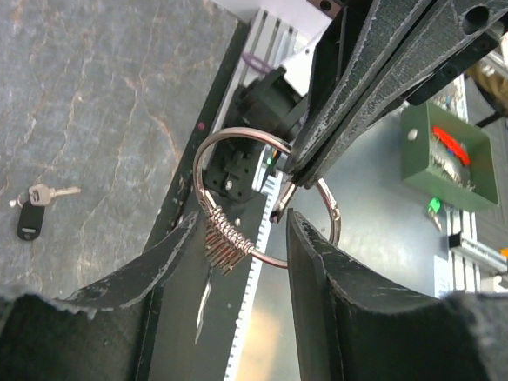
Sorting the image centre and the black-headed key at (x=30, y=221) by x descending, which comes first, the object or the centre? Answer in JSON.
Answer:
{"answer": "the centre"}
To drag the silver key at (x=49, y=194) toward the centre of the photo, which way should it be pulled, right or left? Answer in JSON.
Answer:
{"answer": "right"}
